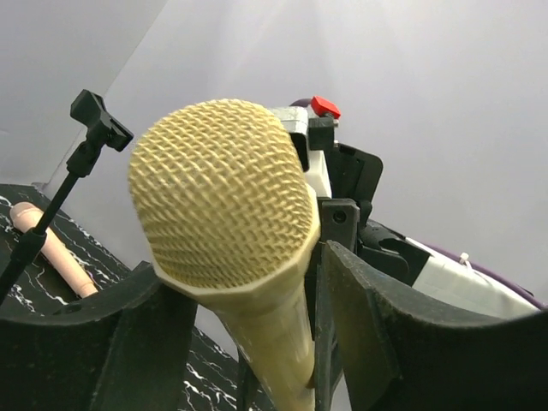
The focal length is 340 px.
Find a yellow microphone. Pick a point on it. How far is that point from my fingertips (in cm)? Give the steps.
Where the fingertips would meet: pixel (263, 249), depth ≈ 14.9 cm
Yellow microphone: pixel (225, 203), depth ≈ 7.3 cm
Ahead = object depth - fingertip depth = 7.3 - 14.9 = -7.6 cm
Right of the fingertips ≈ -0.7 cm
Down from the fingertips ≈ -1.9 cm
Distance = √(ahead² + right² + down²) = √((-7.6)² + (-0.7)² + (-1.9)²) = 7.9 cm
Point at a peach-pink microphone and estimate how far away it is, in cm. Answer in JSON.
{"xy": [26, 214], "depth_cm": 59.5}
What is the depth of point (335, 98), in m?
0.670
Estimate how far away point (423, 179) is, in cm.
63.9
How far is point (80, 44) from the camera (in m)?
0.662
